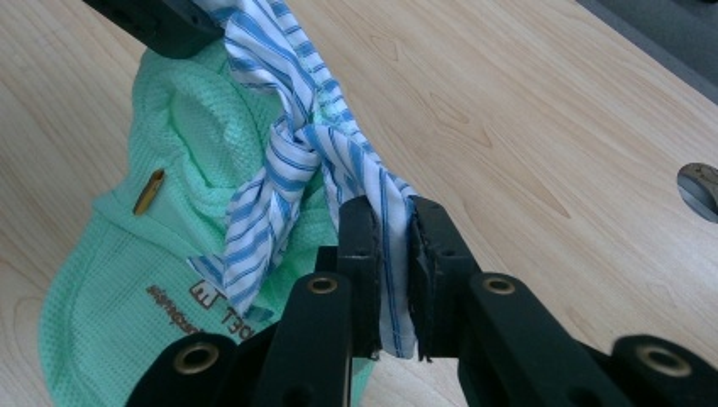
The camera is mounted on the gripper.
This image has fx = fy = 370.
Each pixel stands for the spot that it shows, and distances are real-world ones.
Question: Measure how far point (649, 245) and point (483, 275) are from each other. Tell me briefly.
Answer: About 9.4 in apart.

Question: Taking depth into account, what's the distance between the small dark round disc at (700, 187) and the bag at (109, 280)? Tell me briefly.
Answer: Straight line: 15.3 in.

Question: Distance from camera: which is greater, the bag at (109, 280) or the small dark round disc at (700, 187)? Tell me briefly.
Answer: The small dark round disc is further.

Question: Tell me how far into the scene point (141, 224) sits, measured from the camera. Tell me briefly.
Answer: 7.0 in from the camera.

Question: I'd like the distance from the camera to point (483, 275). Tell me briefly.
Answer: I'd say 2.9 in.

